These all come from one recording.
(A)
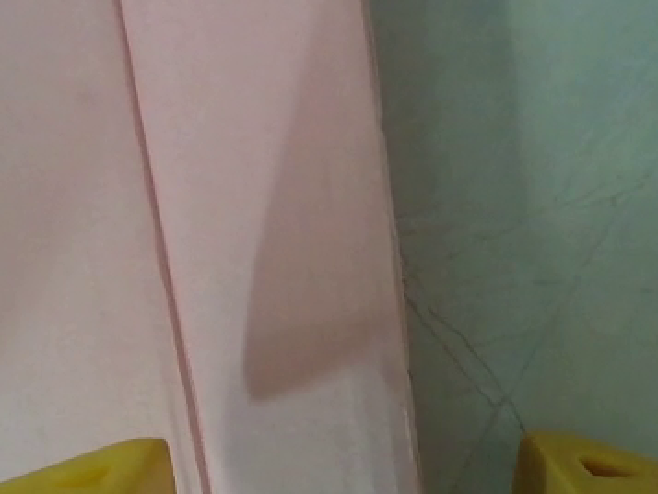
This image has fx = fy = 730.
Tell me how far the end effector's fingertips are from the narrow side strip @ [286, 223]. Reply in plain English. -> 0.034 metres in a straight line.
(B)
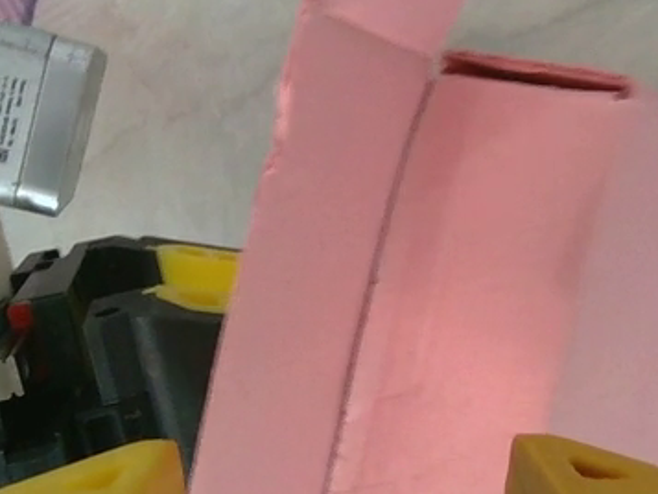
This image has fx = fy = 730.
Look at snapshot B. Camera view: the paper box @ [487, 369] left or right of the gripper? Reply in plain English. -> Right for the paper box @ [487, 369].
